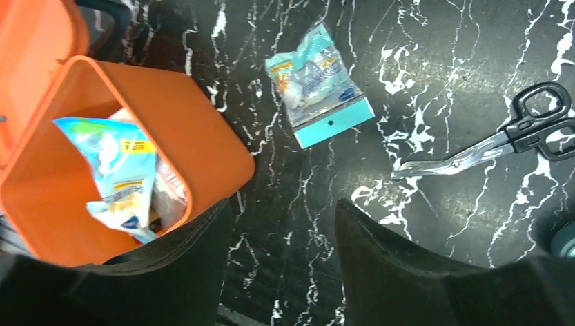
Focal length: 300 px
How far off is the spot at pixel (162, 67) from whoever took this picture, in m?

0.355 m or so.

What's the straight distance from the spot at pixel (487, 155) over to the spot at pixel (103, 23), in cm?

Around 44.5 cm.

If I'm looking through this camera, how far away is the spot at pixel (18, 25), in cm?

Depth: 32.5 cm.

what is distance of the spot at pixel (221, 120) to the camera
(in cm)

The depth is 32.6 cm.

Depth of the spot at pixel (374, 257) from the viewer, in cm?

It's roughly 8.2 cm from the lens.

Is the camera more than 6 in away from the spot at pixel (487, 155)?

yes

